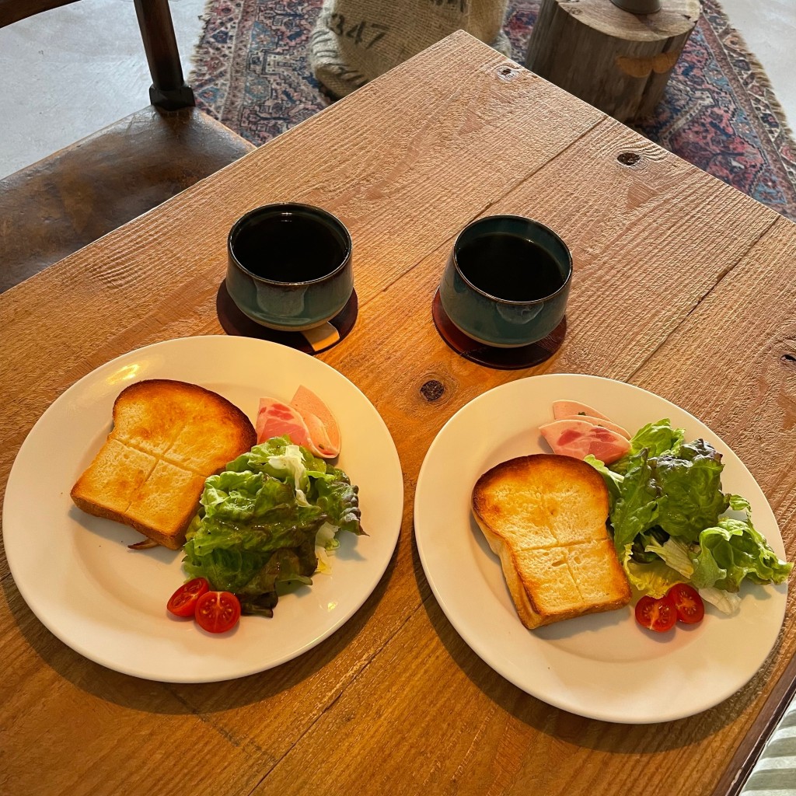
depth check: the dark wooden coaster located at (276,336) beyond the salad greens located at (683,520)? yes
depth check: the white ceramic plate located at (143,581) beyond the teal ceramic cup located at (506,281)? no
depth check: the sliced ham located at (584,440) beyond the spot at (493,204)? no
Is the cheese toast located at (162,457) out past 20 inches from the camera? yes
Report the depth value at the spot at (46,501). approx. 69.9 centimeters
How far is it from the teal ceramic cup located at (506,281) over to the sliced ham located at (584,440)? approx. 13.9 centimeters
